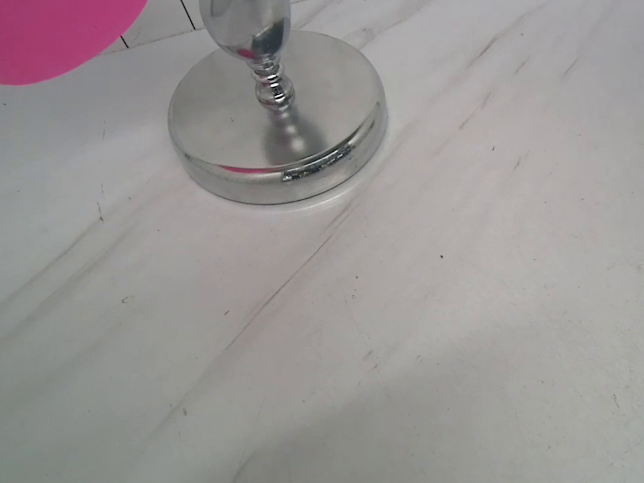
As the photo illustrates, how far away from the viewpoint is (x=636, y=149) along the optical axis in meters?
0.27

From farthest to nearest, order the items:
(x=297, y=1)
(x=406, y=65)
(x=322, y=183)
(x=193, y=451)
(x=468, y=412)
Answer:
(x=297, y=1)
(x=406, y=65)
(x=322, y=183)
(x=193, y=451)
(x=468, y=412)

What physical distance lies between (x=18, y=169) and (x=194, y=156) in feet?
0.41

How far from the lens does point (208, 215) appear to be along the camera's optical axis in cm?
30.9

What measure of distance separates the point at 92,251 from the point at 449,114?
0.24m

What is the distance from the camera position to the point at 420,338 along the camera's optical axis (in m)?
0.23

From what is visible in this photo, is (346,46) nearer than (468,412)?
No

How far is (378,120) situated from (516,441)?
0.691ft

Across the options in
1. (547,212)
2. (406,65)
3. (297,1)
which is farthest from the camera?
(297,1)

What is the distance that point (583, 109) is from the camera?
29.8 centimetres

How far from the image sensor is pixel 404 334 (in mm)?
239

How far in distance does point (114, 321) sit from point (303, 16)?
27.4 cm

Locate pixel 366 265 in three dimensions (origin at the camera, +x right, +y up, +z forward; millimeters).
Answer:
(29, -13, 267)

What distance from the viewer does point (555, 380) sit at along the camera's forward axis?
206mm

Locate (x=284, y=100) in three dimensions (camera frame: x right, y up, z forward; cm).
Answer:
(-2.0, 8.7, 31.8)

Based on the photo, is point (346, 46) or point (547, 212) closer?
point (547, 212)

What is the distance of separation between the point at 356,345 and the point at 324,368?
0.77 inches

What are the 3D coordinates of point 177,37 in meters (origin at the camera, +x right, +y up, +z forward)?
(-0.109, 0.155, 0.417)

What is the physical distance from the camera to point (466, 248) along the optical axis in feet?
0.85

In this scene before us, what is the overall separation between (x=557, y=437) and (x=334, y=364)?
0.12 m

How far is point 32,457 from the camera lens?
0.817 ft

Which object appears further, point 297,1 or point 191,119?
point 297,1

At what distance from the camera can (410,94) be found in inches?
13.29
